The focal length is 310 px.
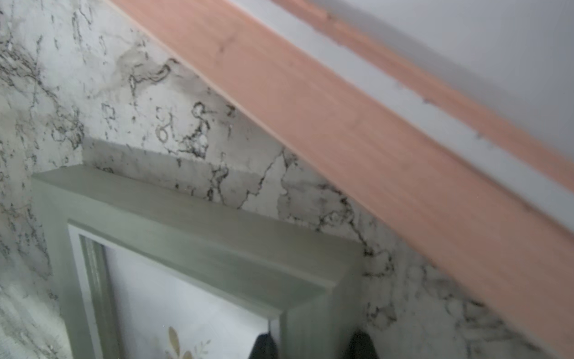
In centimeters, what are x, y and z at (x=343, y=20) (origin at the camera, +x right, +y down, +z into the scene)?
(1.3, -3.2, 6.6)

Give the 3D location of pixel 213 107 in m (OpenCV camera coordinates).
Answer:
(-0.022, -0.020, 0.096)

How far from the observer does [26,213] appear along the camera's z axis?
19.7 centimetres

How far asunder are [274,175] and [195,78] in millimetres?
37

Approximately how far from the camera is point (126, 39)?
0.109 m

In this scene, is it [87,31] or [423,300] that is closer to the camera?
[423,300]

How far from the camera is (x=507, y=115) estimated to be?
54 millimetres

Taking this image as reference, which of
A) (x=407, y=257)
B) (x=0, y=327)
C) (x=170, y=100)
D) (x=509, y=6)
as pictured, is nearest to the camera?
(x=509, y=6)

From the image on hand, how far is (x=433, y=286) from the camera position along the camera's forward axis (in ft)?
0.237

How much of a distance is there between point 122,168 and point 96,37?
0.045m

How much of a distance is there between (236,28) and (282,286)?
6.1 centimetres

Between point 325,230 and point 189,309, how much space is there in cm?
6.9

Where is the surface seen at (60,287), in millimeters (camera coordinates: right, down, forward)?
(-100, 45, 146)

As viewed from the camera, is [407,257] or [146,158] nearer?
[407,257]

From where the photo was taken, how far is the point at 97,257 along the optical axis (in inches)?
5.51

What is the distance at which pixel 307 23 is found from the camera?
0.064 meters

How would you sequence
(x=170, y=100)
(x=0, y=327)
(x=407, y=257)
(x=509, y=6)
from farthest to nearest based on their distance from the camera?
1. (x=0, y=327)
2. (x=170, y=100)
3. (x=407, y=257)
4. (x=509, y=6)

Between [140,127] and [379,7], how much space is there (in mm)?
92

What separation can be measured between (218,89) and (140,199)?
0.062 meters

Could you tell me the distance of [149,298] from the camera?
0.440ft

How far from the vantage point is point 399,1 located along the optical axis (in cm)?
5.9

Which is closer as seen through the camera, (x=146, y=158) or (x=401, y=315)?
(x=401, y=315)

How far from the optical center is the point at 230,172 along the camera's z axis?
0.099 metres
